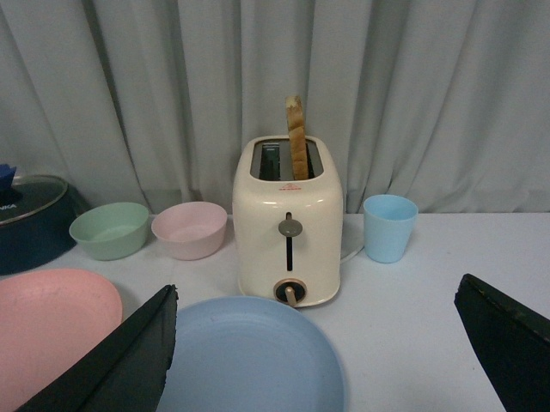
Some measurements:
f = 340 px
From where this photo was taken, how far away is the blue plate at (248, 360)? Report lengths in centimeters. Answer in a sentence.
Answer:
The range from the camera to the blue plate at (248, 360) is 36.5 cm.
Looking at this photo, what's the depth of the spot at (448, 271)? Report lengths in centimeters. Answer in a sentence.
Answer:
The spot at (448, 271) has a depth from the camera of 49.3 cm.
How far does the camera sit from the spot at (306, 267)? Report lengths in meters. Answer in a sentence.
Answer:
Seen from the camera, the spot at (306, 267) lies at a depth of 0.388 m.
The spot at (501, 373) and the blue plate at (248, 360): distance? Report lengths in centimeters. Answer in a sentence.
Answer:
From the spot at (501, 373) to the blue plate at (248, 360) it is 32.2 cm.
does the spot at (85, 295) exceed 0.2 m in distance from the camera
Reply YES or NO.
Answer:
YES
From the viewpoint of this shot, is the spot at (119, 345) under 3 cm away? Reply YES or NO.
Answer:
NO
